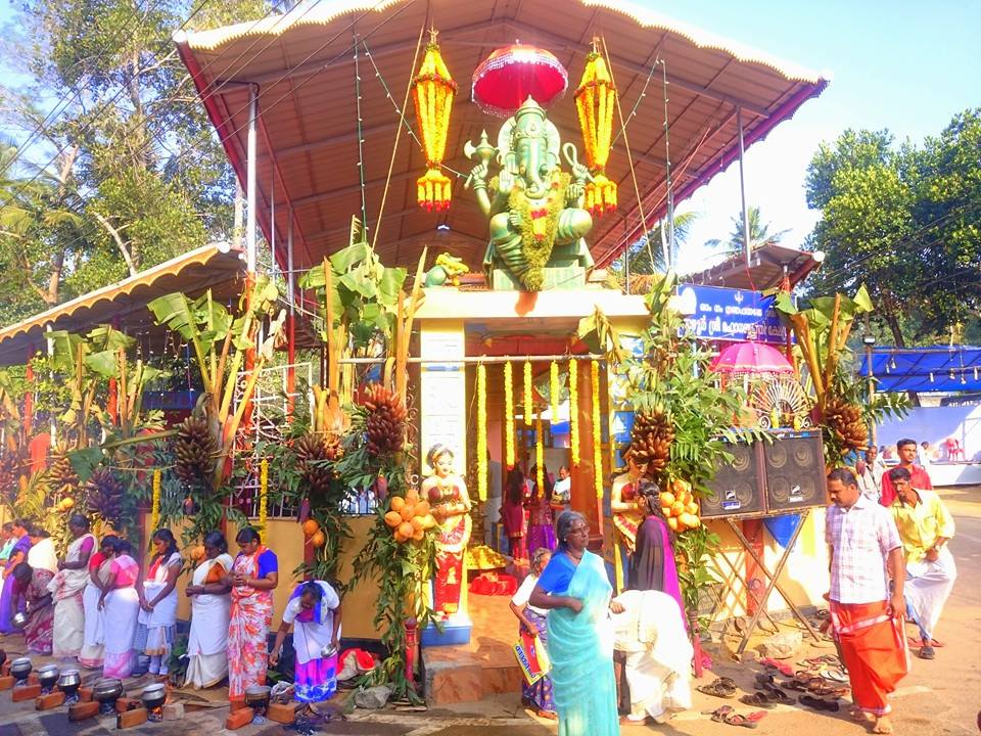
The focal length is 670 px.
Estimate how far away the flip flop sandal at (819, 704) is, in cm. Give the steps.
Edges: (798, 700), (840, 707)
Physical span ≈ 33.3 cm
Span in the image = √((840 − 798)² + (707 − 700)²) = 43 px
Depth = focal length × physical span ÷ span in the image = 670 × 33.3 ÷ 43 = 518.9 cm
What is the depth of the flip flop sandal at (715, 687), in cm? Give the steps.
Edges: (698, 687), (736, 693)
Physical span ≈ 32.0 cm
Span in the image = √((736 − 698)² + (693 − 687)²) = 38 px
Depth = focal length × physical span ÷ span in the image = 670 × 32.0 ÷ 38 = 564.2 cm
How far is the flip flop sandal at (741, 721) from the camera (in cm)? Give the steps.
Edges: (723, 720), (761, 720)
Physical span ≈ 28.2 cm
Span in the image = 761 − 723 = 38 px
Depth = focal length × physical span ÷ span in the image = 670 × 28.2 ÷ 38 = 497.2 cm
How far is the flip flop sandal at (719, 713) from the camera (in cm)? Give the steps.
Edges: (710, 720), (733, 707)
Physical span ≈ 20.2 cm
Span in the image = √((733 − 710)² + (720 − 707)²) = 26 px
Depth = focal length × physical span ÷ span in the image = 670 × 20.2 ÷ 26 = 520.5 cm
